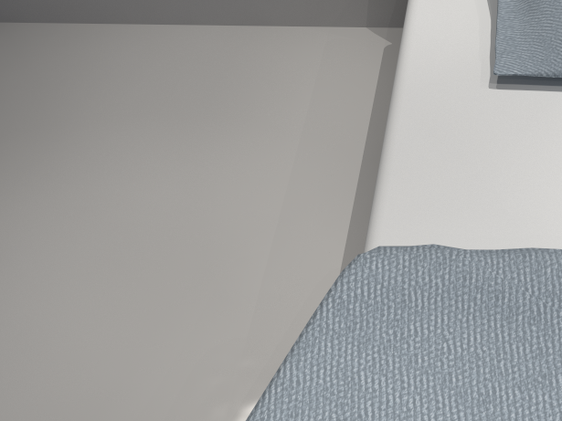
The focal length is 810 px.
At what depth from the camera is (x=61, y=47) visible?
237cm

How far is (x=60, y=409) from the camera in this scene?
65.6 inches

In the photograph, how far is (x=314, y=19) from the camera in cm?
233

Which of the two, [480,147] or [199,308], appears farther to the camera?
[199,308]

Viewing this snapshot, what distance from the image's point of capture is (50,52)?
2.36 m

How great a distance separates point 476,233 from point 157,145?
1.02 metres

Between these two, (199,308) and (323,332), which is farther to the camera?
(199,308)

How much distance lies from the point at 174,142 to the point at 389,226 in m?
0.90

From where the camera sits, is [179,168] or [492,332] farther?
[179,168]

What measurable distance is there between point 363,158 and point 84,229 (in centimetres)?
70

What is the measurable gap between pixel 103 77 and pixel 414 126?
1.10m

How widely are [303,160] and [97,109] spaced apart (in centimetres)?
59

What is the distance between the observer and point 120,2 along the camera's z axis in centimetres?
235

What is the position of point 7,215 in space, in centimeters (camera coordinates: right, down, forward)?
(-66, 1, 199)

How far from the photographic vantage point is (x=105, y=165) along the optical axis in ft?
6.78

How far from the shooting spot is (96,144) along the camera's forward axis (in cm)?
212

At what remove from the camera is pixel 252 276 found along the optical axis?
1828mm

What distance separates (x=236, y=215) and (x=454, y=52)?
0.65 metres

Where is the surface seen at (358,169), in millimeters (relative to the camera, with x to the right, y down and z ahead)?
(193, -102, 2000)

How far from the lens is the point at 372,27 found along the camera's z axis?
2.33 metres

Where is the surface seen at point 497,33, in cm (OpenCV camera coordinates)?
(43, -35, 157)

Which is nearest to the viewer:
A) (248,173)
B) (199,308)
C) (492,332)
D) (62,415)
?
(492,332)

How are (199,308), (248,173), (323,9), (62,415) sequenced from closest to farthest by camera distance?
(62,415) → (199,308) → (248,173) → (323,9)
